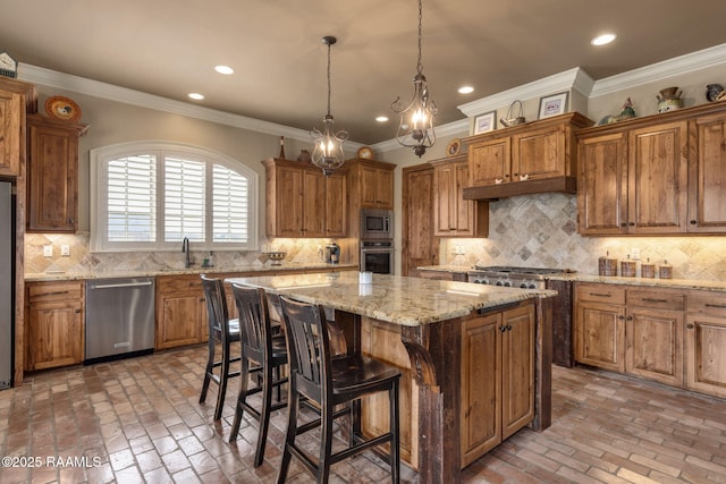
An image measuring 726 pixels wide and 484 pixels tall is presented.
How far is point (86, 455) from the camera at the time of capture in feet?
7.38

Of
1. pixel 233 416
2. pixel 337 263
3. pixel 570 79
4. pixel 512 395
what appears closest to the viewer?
pixel 512 395

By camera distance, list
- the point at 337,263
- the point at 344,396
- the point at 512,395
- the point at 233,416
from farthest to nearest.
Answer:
the point at 337,263 > the point at 233,416 > the point at 512,395 > the point at 344,396

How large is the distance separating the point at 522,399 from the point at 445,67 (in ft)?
10.4

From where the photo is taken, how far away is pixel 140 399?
3.03 metres

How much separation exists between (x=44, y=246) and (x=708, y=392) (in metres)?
6.40

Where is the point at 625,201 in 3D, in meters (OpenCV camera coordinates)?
(2.59, -0.40, 3.73)

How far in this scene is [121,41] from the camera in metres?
3.37

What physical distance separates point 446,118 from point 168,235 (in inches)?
164

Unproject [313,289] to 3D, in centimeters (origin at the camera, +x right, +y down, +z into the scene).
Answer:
(-34, 33, 262)

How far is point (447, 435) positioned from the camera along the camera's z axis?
185 cm

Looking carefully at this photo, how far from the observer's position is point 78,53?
361 centimetres

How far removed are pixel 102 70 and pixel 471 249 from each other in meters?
4.97

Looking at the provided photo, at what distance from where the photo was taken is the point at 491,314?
2156 millimetres

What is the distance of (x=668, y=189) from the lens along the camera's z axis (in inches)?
137

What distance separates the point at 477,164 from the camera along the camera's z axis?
4766 millimetres

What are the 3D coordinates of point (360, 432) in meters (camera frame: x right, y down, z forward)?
(-0.02, 1.18, 2.34)

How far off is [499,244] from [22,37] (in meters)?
5.49

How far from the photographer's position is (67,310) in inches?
148

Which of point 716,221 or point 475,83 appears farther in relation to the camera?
point 475,83

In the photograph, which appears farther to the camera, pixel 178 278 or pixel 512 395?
pixel 178 278

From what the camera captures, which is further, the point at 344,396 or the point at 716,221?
the point at 716,221

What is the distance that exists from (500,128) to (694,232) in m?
2.20
